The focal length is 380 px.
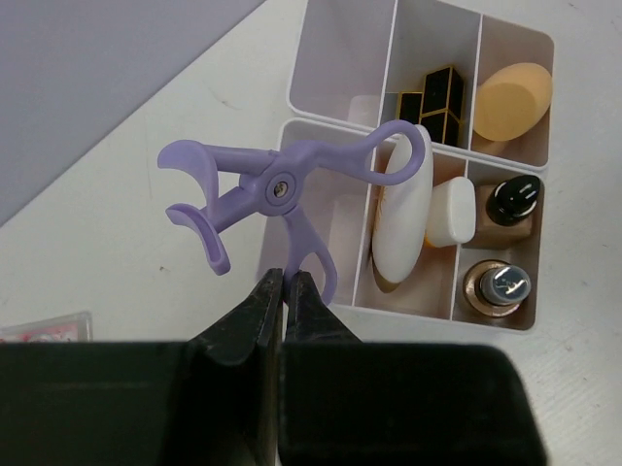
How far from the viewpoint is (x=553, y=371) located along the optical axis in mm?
263

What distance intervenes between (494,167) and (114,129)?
14.98 inches

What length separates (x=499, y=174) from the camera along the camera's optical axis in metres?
0.223

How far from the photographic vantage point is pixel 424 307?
22.1cm

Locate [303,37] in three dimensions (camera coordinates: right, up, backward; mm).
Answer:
(0, 112, -212)

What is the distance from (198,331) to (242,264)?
7.2cm

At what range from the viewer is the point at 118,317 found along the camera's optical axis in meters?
0.365

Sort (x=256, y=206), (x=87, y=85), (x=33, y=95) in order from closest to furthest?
1. (x=256, y=206)
2. (x=33, y=95)
3. (x=87, y=85)

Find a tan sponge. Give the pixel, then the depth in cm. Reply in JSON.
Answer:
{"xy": [510, 97], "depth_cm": 22.1}

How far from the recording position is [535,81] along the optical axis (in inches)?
8.55

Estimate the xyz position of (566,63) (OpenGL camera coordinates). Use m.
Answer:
(0.209, 0.138, -0.300)

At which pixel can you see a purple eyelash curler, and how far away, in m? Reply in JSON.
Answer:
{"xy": [277, 189], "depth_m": 0.122}

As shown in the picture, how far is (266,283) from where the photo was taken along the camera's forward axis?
0.409 ft

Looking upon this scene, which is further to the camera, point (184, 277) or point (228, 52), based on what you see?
point (228, 52)

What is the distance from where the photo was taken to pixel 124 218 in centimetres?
38.5

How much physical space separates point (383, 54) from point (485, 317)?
19.7cm

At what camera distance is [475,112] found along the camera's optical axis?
23.7 cm

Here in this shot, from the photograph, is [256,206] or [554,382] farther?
[554,382]

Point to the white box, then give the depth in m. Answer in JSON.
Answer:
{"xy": [428, 315], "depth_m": 0.215}

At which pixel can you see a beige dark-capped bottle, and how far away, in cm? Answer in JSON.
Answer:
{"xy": [512, 204], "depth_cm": 20.0}

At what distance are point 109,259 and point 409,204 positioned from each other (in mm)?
319

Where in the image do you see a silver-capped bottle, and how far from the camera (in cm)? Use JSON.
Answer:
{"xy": [498, 285], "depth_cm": 19.4}
